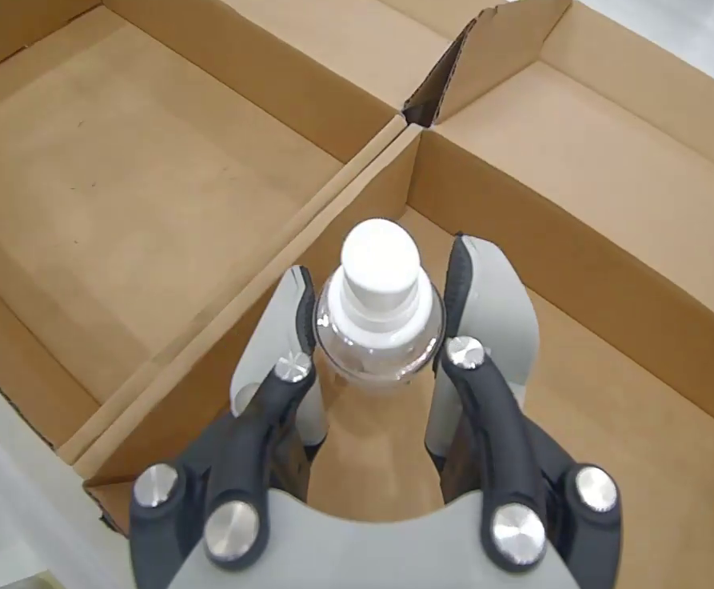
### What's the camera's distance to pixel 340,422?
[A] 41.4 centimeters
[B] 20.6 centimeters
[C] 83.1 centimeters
[B] 20.6 centimeters

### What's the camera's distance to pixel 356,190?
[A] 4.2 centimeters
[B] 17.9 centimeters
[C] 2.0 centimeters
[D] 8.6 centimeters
[B] 17.9 centimeters

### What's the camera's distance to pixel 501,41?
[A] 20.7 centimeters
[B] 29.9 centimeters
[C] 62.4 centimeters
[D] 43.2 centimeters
[A] 20.7 centimeters

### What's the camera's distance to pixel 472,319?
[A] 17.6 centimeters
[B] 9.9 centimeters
[B] 9.9 centimeters

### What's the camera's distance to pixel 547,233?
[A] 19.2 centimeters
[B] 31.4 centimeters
[A] 19.2 centimeters

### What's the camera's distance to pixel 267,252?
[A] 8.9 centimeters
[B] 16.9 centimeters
[B] 16.9 centimeters

